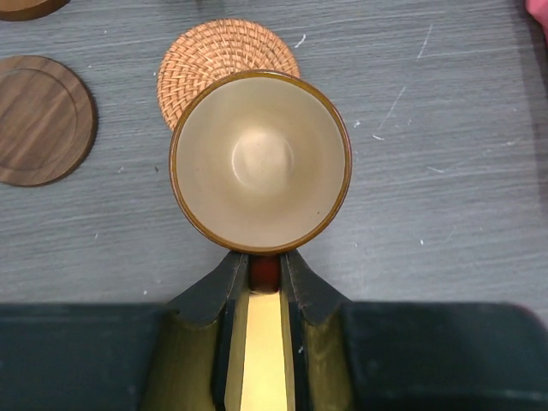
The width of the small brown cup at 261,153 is 6.3 cm.
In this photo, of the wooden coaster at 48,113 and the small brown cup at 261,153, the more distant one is the wooden coaster.
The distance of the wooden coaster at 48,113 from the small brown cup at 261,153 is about 18.3 cm.
